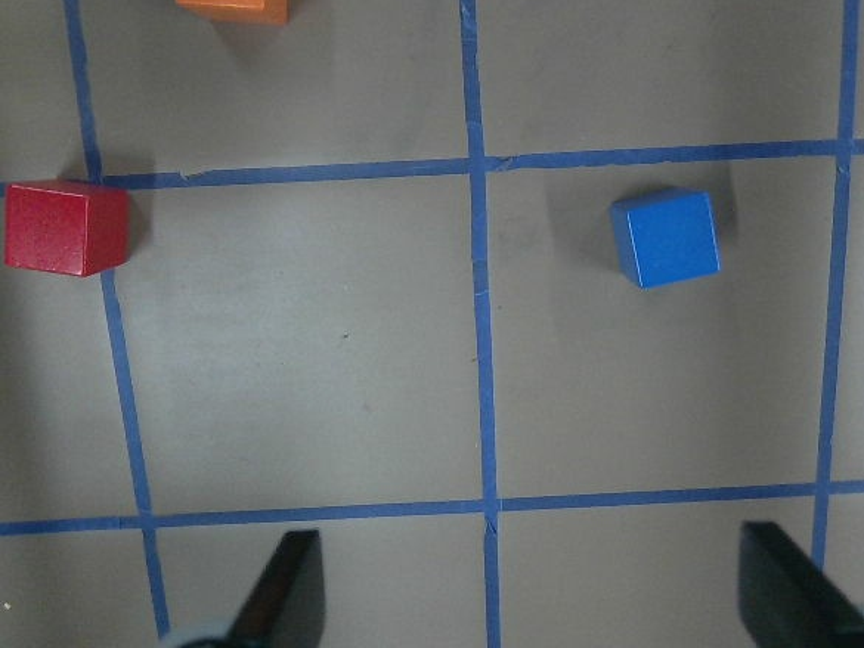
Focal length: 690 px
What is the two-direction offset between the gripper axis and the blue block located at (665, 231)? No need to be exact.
Right 10 cm, up 7 cm.
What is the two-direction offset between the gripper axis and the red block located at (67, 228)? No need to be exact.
Left 25 cm, up 7 cm.
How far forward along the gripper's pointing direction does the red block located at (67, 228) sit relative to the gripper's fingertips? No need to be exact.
About 25 cm.
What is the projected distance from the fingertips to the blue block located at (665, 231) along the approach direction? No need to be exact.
About 25 cm.
